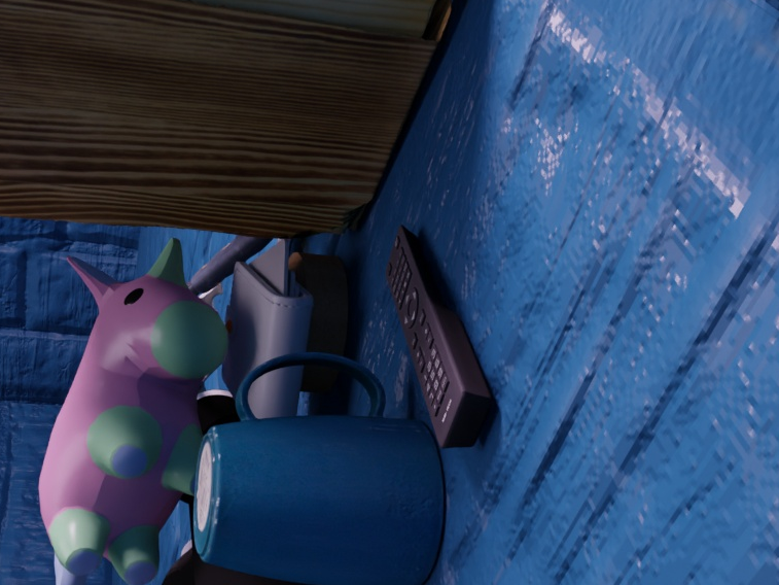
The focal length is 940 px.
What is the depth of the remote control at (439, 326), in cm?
43.4
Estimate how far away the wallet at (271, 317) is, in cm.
61.1
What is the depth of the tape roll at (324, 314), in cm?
63.8
